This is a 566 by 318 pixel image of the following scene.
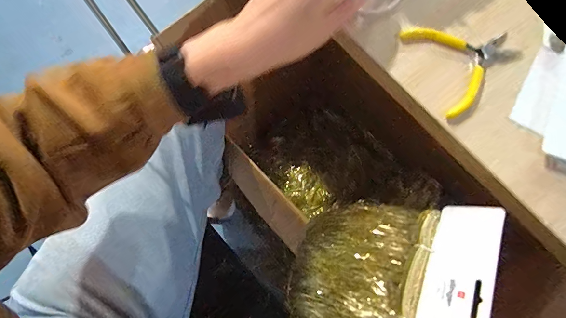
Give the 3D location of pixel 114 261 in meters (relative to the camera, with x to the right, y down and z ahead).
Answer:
(-0.214, 0.130, 0.425)

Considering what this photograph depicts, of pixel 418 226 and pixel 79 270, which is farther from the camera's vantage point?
pixel 79 270

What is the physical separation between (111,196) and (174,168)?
8.8 centimetres

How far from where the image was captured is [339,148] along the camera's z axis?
85.5 cm

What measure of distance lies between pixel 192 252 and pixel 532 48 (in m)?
0.485

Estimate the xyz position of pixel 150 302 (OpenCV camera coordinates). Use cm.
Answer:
(-17.4, 18.8, 43.6)

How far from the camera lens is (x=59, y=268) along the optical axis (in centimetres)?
42.4

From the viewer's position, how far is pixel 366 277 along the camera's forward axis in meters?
0.338

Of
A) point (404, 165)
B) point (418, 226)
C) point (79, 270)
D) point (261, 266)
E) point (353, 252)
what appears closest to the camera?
point (418, 226)

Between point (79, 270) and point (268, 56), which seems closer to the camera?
point (268, 56)

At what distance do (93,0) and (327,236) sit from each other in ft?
5.945

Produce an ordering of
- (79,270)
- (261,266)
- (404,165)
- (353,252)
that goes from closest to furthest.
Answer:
(353,252) → (79,270) → (404,165) → (261,266)

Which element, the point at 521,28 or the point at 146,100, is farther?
the point at 521,28

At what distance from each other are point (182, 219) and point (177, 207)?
1.9cm

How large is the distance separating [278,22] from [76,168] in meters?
0.218

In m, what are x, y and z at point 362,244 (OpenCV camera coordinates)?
(0.087, 0.093, 0.363)

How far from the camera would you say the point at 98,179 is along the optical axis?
12.91 inches

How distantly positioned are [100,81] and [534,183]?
39.6 cm

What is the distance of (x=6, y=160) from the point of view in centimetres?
24.9

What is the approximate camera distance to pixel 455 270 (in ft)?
0.965

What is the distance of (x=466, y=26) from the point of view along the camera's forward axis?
0.350 m

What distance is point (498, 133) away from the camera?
1.043ft

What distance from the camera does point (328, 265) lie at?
376mm
